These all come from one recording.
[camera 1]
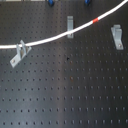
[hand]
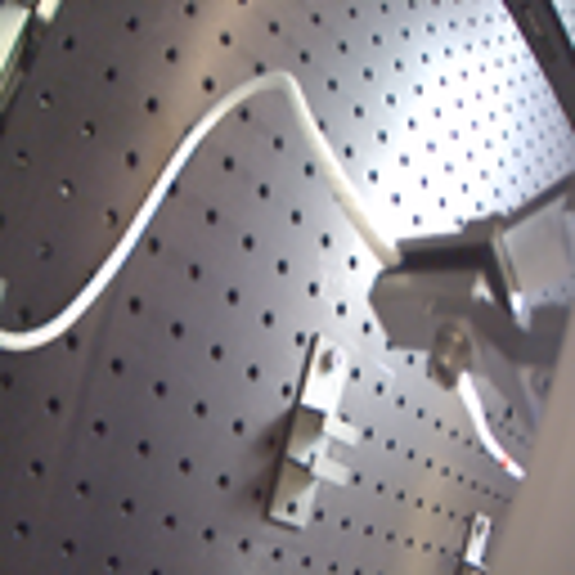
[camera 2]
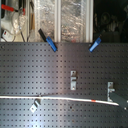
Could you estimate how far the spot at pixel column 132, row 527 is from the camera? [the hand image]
That's 22.3 cm.
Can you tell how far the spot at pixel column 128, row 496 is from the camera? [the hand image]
Approximately 22.3 cm.
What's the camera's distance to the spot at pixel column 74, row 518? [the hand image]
Somewhere near 20.6 cm.
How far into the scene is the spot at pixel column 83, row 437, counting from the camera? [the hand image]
About 21.0 cm from the camera.
